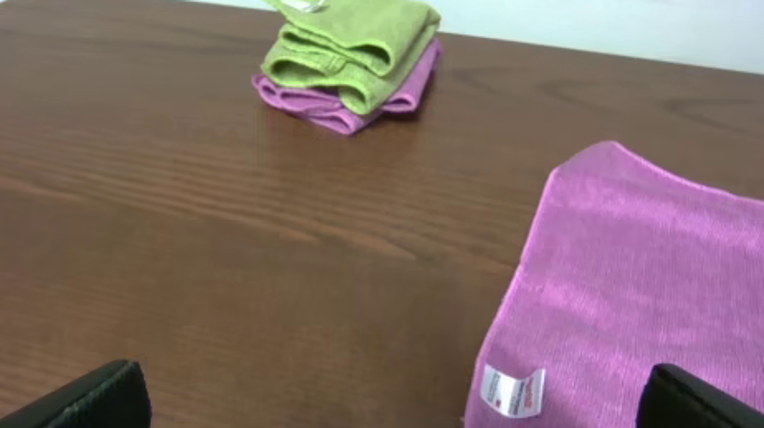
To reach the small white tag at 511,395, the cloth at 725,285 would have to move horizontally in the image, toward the left.
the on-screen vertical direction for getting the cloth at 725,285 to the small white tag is down
